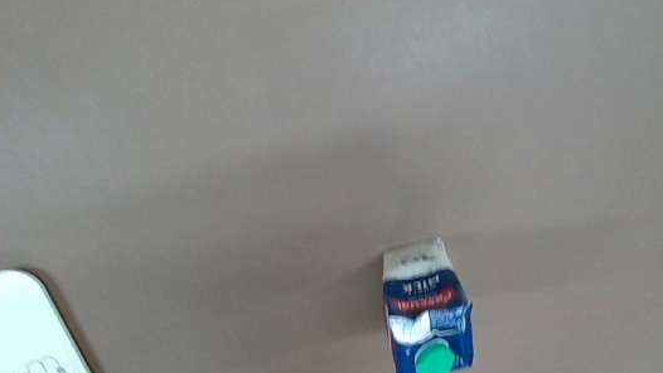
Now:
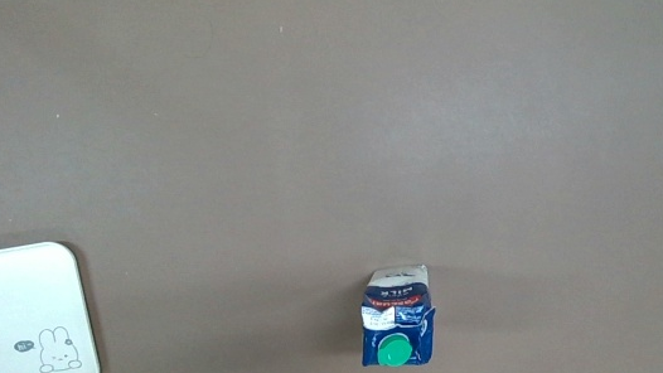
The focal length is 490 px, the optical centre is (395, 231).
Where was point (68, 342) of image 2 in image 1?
[60, 370]
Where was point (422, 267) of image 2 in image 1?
[439, 242]
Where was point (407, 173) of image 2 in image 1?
[407, 135]
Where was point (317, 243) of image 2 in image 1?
[313, 230]
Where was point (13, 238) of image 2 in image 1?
out of view
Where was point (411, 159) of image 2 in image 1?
[410, 117]
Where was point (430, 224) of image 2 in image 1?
[441, 192]
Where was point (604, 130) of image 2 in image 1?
[642, 50]
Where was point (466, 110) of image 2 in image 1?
[471, 47]
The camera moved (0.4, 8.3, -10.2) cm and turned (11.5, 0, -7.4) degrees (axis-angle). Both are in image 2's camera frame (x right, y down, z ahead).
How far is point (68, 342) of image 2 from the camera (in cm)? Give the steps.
In image 1: (60, 370)
Lens distortion: small
Without the rotation = (60, 370) rotated by (-11.5, 0, 7.4) degrees = (13, 434)
Parallax in y = 434 - 342 = 92 px
Pixels from centre = 434 - 231 = 203 px
Depth = (focal length × move down - pixels from centre × move ahead) / parallax = (490 × 8.3 - 203 × (-10.2)) / 92 = (4067 - (-2070.6)) / 92 = 6137.6 / 92 = 66.7 cm
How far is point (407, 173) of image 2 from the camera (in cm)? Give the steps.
In image 1: (407, 135)
Lens distortion: small
Without the rotation = (407, 135) rotated by (-11.5, 0, 7.4) degrees = (413, 237)
Parallax in y = 237 - 173 = 64 px
Pixels from centre = 237 - 231 = 6 px
Depth = (focal length × move down - pixels from centre × move ahead) / parallax = (490 × 8.3 - 6 × (-10.2)) / 64 = (4067 - (-61.2)) / 64 = 4128.2 / 64 = 64.5 cm
